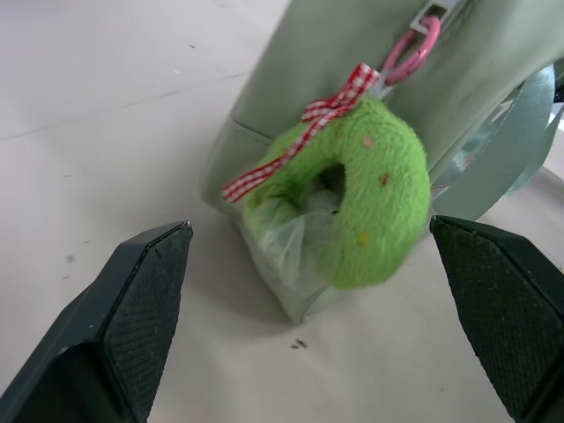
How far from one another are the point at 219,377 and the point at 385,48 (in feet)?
0.461

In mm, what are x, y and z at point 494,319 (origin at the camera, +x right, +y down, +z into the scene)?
(45, 23, 73)

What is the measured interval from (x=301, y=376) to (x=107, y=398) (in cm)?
11.2

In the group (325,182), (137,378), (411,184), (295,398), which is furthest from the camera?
(295,398)

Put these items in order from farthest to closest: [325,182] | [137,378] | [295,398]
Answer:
1. [295,398]
2. [325,182]
3. [137,378]

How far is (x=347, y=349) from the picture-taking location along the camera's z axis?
0.174 m

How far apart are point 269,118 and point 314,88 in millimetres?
20

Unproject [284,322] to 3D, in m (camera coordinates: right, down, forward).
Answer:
(0.000, 0.055, 0.172)

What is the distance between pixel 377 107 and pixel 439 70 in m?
0.025

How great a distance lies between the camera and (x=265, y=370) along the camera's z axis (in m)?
0.153

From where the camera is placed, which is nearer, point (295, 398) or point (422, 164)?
point (422, 164)

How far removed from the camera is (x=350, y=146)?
107 mm

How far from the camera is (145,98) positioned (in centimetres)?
25.6

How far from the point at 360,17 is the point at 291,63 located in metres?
0.027

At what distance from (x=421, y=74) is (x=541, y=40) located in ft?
0.117

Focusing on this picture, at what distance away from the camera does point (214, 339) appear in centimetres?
15.4

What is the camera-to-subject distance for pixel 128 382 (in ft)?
0.204

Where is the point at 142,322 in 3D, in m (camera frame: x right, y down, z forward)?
(-0.028, 0.022, 0.069)

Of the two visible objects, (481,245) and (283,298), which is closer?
(481,245)

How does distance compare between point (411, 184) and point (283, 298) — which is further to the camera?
point (283, 298)

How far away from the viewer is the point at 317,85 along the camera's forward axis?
0.125 metres

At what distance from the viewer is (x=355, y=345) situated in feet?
0.579

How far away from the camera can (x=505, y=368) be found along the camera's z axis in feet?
0.227
